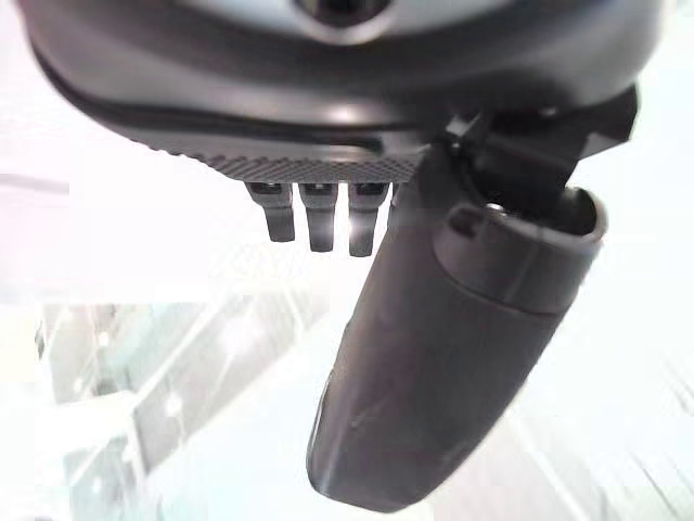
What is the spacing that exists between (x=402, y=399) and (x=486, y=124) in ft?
0.170

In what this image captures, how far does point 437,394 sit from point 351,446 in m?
0.031

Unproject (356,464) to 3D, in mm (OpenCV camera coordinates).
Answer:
(2, 49, 83)

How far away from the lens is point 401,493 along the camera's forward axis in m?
0.090

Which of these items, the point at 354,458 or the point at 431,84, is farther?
the point at 354,458

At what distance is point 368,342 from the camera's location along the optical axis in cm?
6.7

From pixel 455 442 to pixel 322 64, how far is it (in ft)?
0.244

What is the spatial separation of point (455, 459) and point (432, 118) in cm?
7.3

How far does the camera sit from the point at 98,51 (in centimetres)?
4.2

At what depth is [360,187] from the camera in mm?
132

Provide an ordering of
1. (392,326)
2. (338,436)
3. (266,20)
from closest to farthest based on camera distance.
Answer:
(266,20) < (392,326) < (338,436)

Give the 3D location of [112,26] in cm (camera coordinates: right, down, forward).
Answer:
(-2.9, -3.0, 4.0)

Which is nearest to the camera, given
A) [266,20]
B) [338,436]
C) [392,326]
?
[266,20]

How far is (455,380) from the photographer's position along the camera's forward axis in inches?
2.39

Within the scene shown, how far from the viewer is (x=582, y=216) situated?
2.10 inches

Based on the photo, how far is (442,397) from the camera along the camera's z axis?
2.51 inches

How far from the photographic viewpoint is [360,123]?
47 millimetres

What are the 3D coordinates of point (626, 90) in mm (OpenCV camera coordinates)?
(37, -24, 44)

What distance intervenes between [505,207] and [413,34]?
1.10 inches

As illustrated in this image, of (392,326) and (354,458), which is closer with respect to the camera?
(392,326)

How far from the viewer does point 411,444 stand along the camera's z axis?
0.074m

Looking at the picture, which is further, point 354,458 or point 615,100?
point 354,458

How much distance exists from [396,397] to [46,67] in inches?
3.15
